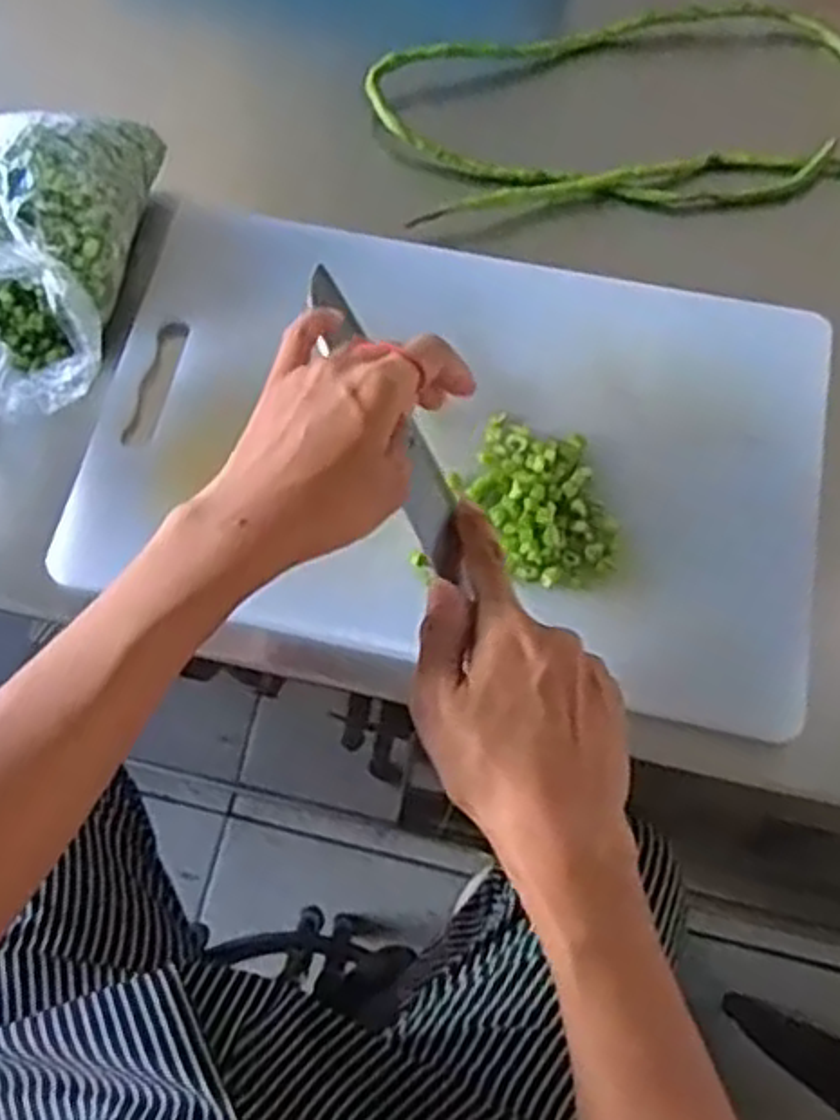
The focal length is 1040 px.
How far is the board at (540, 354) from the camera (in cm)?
51.7
